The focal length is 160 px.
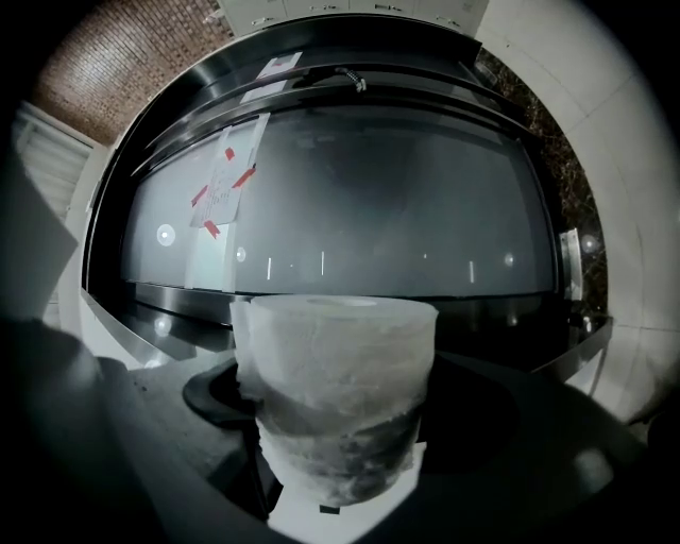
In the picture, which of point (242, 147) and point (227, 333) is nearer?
point (227, 333)

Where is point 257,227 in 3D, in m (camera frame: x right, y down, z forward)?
(-0.241, -0.125, 0.425)

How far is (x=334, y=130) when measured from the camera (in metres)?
0.439

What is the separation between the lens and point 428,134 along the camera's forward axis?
1.344 feet

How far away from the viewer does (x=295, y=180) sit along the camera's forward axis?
1.405 feet

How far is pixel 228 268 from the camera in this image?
42.2 cm

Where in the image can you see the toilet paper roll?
(335, 392)

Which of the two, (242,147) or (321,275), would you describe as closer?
(321,275)

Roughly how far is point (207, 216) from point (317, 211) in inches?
15.87

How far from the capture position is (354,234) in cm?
39.8

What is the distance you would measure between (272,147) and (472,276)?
74.5 cm

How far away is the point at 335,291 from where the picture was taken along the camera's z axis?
38.8cm

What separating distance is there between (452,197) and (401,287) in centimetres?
30.4

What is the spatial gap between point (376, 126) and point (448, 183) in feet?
1.002

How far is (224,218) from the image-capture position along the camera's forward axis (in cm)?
43.9

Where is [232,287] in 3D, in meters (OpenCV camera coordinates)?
(-0.318, 0.047, 0.414)

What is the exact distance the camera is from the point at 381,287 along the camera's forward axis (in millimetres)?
380
